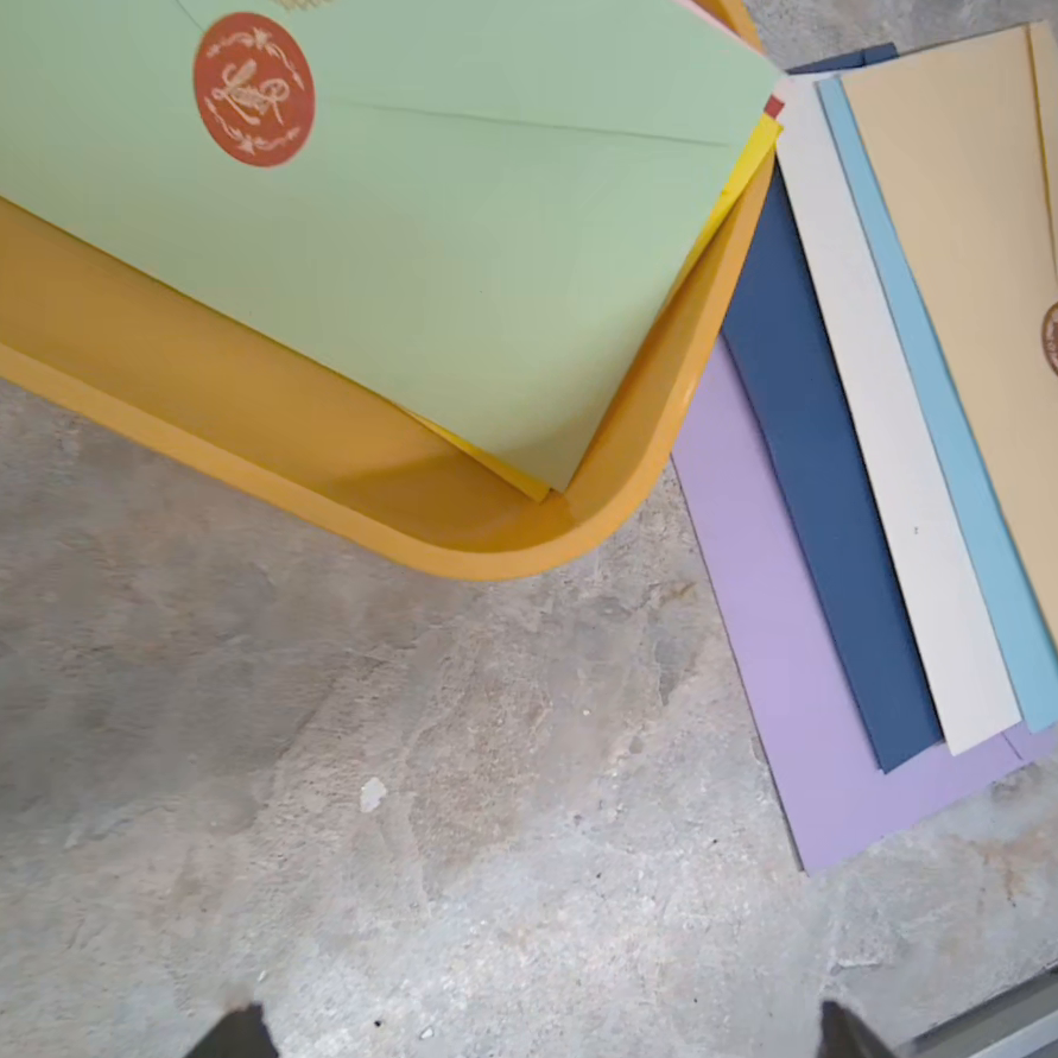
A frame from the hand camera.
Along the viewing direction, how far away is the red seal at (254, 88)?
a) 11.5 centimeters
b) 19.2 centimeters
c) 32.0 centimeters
b)
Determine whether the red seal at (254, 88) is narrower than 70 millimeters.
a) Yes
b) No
a)
